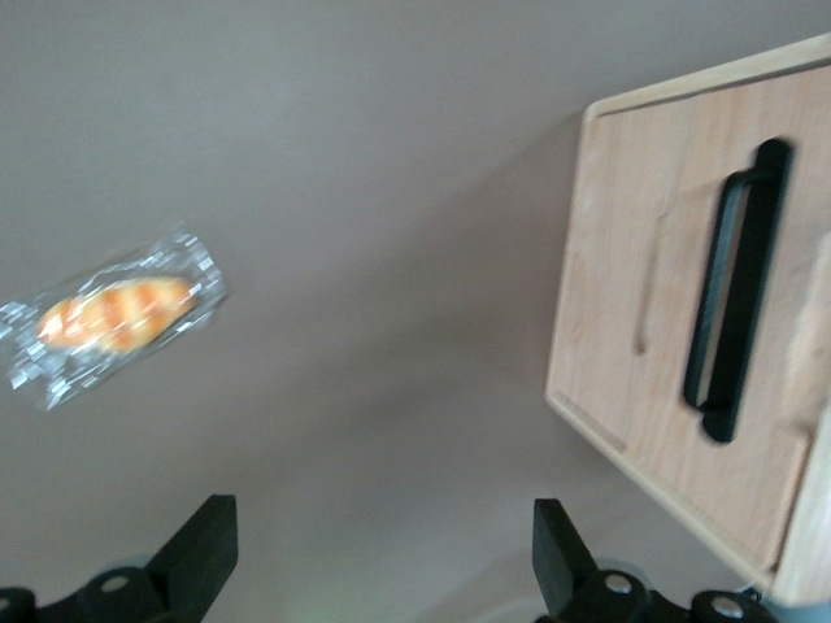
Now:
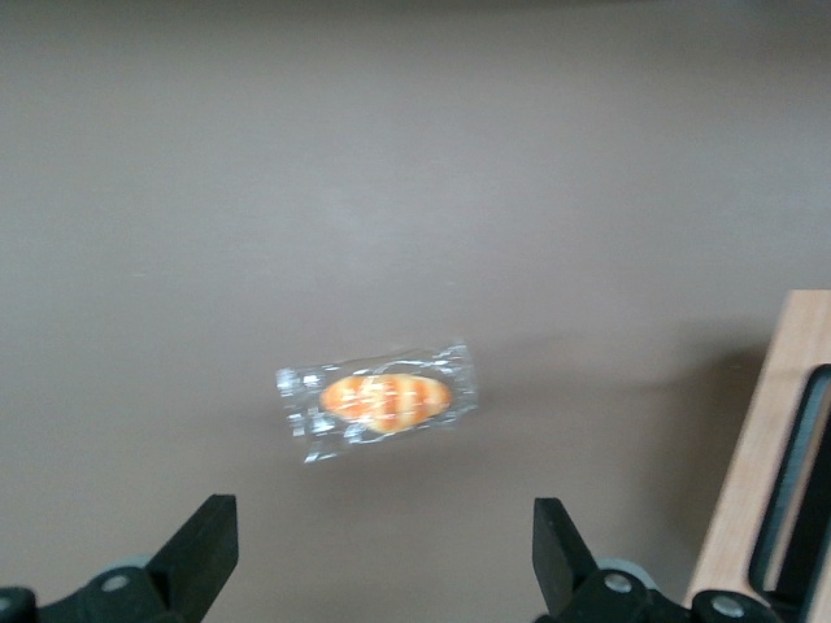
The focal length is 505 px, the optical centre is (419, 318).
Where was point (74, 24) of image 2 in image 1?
out of view
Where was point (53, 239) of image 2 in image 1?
out of view
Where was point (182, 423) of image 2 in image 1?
out of view
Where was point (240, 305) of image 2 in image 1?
out of view
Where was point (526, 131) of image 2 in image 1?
out of view
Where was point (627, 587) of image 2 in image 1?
on the gripper
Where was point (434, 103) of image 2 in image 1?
out of view
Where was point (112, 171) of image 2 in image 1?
out of view
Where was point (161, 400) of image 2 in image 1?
out of view
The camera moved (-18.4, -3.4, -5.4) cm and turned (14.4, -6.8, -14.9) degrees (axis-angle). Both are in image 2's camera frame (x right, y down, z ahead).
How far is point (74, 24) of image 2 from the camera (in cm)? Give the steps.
In image 1: out of view, so can't triangulate
Depth by eye ≈ 50.7 cm
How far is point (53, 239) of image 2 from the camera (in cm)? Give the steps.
In image 1: out of view, so can't triangulate
Depth by eye ≈ 52.0 cm
